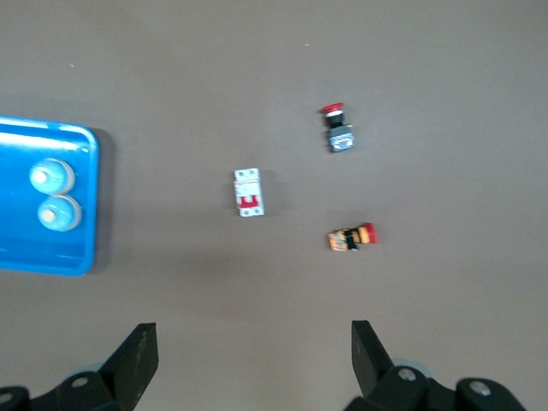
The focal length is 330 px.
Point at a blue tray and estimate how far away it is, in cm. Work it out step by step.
Location: (35, 248)
Endpoints: (43, 273), (50, 121)
Apparent size = √((50 − 43)² + (273 − 121)²) = 152 px
Real size ≈ 26.3 cm
Distance from the camera = focal length × real size ÷ apparent size = 330 × 26.3 ÷ 152 = 57.1 cm
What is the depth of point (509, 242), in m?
0.595
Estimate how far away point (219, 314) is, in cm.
61.8
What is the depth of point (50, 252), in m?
0.605
